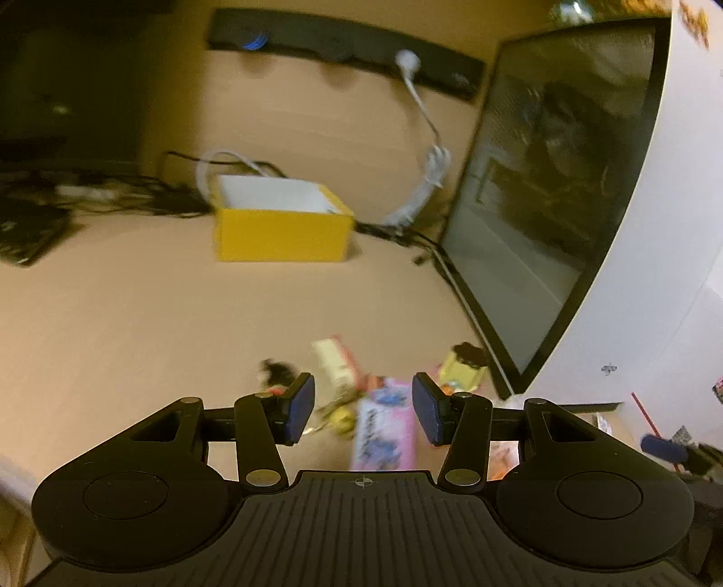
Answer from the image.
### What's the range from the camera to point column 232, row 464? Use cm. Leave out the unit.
20.4

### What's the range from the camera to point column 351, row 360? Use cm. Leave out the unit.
27.2

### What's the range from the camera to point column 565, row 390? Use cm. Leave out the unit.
29.6

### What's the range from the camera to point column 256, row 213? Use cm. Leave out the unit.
40.0

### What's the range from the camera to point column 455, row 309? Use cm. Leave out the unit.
47.1

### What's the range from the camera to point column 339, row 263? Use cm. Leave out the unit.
49.9

